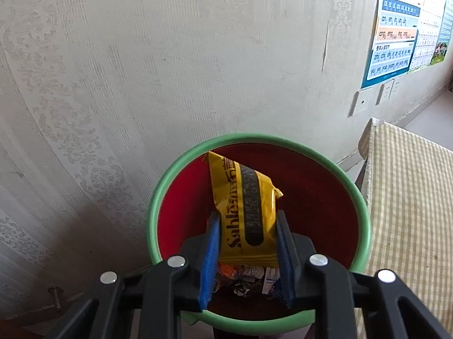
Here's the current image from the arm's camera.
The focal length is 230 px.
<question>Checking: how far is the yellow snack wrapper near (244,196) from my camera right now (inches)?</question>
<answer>4 in</answer>
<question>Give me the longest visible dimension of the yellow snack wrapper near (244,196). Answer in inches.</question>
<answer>2 in</answer>
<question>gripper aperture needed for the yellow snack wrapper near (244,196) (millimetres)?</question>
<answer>29 mm</answer>
